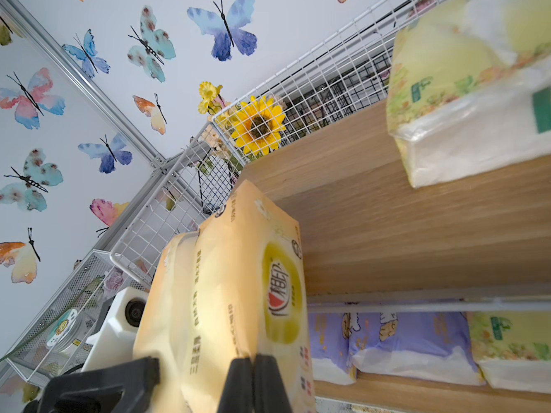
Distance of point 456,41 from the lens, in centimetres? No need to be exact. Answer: 16
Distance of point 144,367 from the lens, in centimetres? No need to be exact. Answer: 11
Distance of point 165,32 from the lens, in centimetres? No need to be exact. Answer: 53
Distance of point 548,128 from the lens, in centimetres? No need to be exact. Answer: 13
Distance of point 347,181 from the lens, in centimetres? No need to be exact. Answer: 21
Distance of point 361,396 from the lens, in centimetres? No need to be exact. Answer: 27
